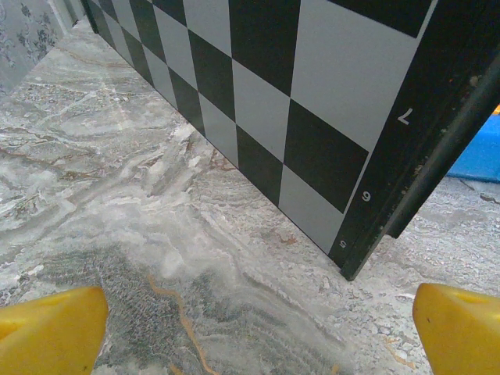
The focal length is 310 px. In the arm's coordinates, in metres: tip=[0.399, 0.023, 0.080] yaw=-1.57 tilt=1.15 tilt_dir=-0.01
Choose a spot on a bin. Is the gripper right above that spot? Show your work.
Bin: pixel (478, 156)
Spot straight below the gripper: (255, 351)
Gap right in the picture ≈ 0.124 m
Gap up in the picture ≈ 0.090 m
Picture right, in the arm's axes = (cos(yaw), sin(yaw)) = (cos(-1.57), sin(-1.57)) = (0.001, -1.000)
Picture up, in the arm's axes = (-sin(yaw), cos(yaw)) = (1.000, 0.001)
Move = gap right × picture right + gap up × picture up = 0.124 × (0.001, -1.000) + 0.090 × (1.000, 0.001) = (0.090, -0.124) m
New position = tip + move = (0.399, 0.023) + (0.090, -0.124) = (0.489, -0.101) m
Length of the move = √(0.090² + (-0.124)²) = 0.153 m
Lined up (within 0.02 m)? 0.153 ≥ 0.02, so no
